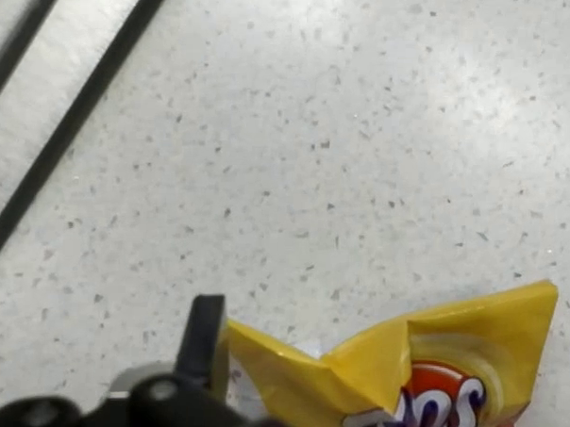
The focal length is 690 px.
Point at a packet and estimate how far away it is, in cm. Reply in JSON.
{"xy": [476, 371], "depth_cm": 20.7}
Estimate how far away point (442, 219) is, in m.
0.25
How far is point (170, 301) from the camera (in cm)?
24.7
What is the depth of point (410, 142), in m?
0.25
